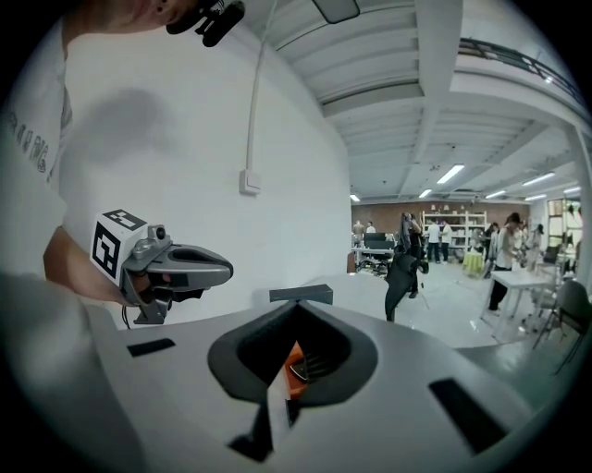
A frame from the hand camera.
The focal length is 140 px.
Please give distance of the surface at <351, 128> from the surface at <253, 195>. I need it in metres. Use a full sentence.
Answer:
From the surface at <351, 128> to the surface at <253, 195> it is 2.04 meters.
Taking 3 meters as the threshold, is the surface at <335, 243> beyond it from the camera? True or false?
Answer:
False
Of the surface at <351, 128> and the surface at <234, 238>, is the latter farther from the camera? True or false?
Answer:
False
